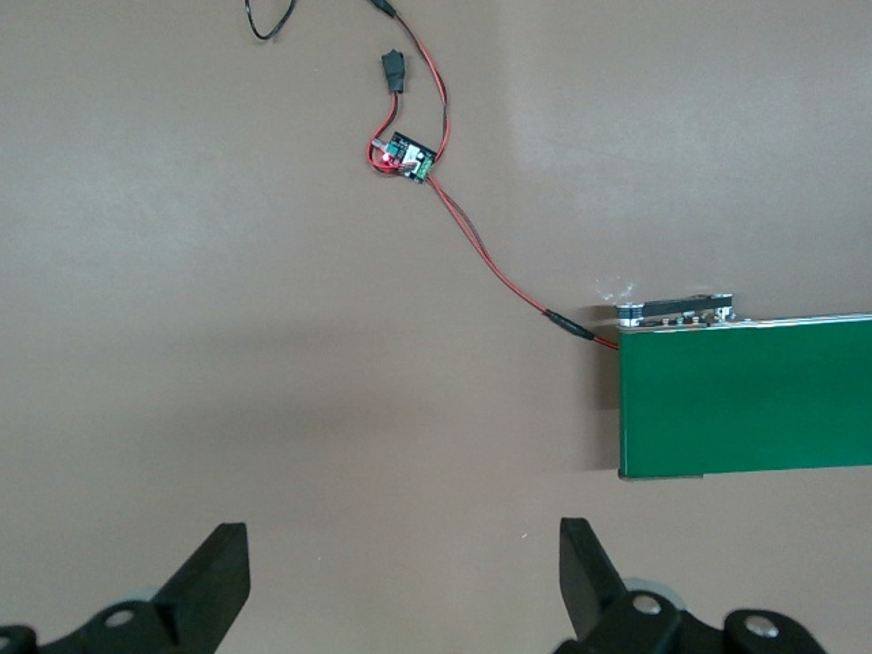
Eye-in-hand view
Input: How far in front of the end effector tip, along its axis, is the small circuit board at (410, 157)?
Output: Around 39.5 cm
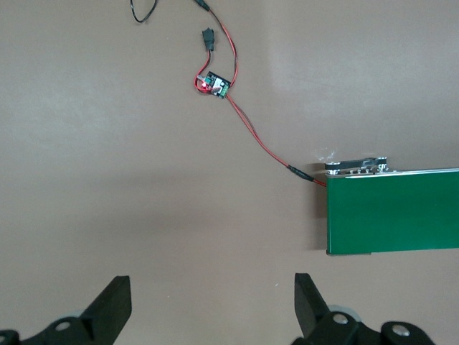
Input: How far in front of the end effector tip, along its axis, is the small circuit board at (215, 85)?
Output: Around 39.4 cm
